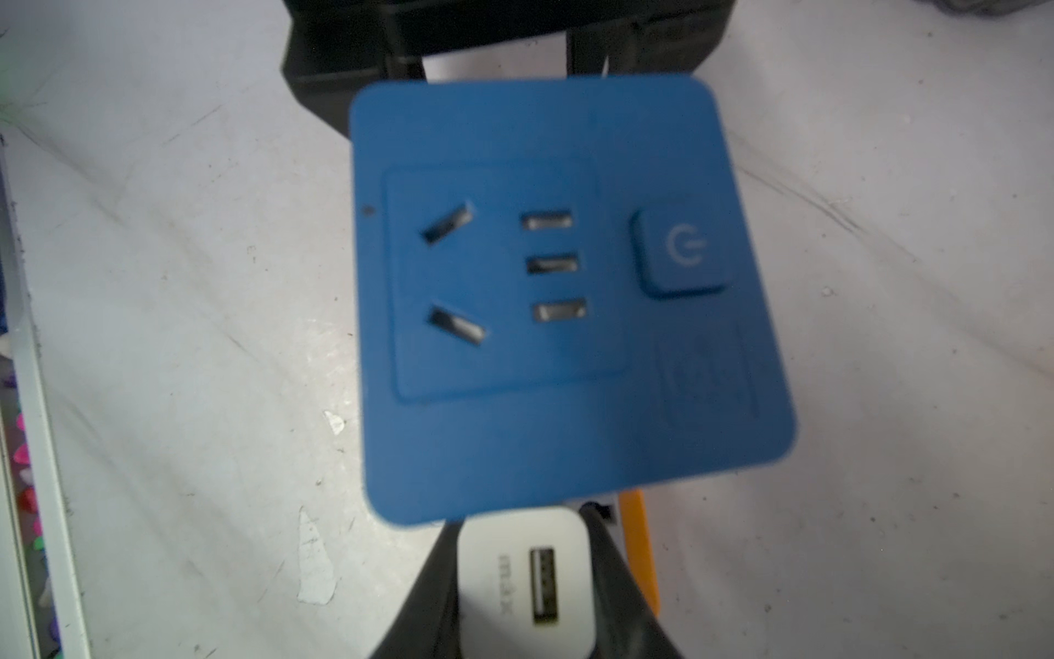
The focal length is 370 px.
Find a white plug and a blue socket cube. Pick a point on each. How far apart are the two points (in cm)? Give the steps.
White plug: at (522, 564), depth ≈ 7.4 cm
Blue socket cube: at (564, 297), depth ≈ 6.0 cm
Offset across the image ≈ 4.9 cm
Depth offset = 7.4 − 6.0 = 1.4 cm
Straight-line distance = √(offset across the image² + depth offset²) = √(4.9² + 1.4²) = 5.1 cm
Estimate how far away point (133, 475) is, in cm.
13.6
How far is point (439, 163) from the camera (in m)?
0.064
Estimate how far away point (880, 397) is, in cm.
13.9
